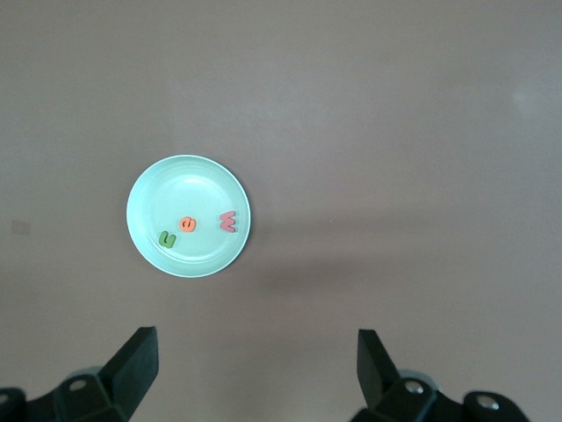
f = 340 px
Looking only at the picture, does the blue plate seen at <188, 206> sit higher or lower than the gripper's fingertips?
higher
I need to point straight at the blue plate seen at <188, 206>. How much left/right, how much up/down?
left 5.6 inches and up 0.9 inches
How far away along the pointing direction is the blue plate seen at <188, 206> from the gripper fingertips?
15.9 inches
